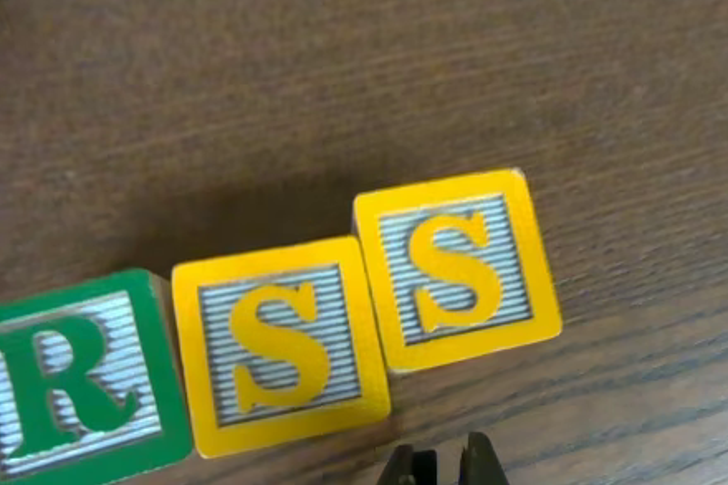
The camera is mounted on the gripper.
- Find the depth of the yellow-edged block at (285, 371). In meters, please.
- The camera is 0.084 m from the yellow-edged block at (285, 371).
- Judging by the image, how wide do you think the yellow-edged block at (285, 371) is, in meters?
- Looks like 0.029 m.
